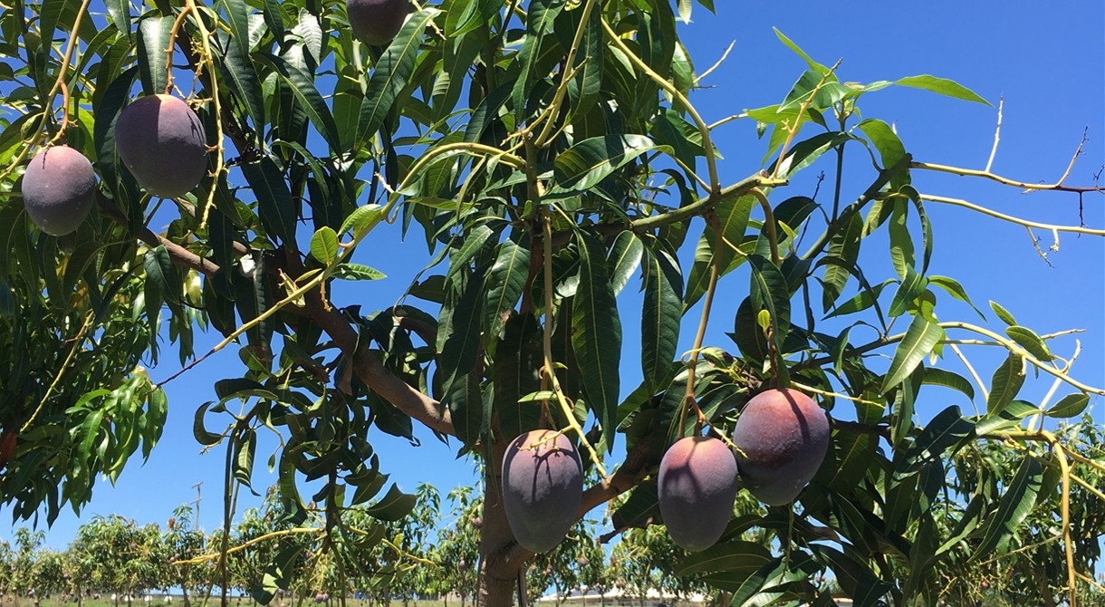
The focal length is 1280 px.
the fruit stem near 549,345 longest visible dimension: 0.3 m.
point-to-point distance the green leaf near 596,332–the fruit stem near 549,345: 0.1 m.
longest side of the green leaf near 596,332: 0.2 m.
the red blushed mango near 542,487 long side: 0.1 m.
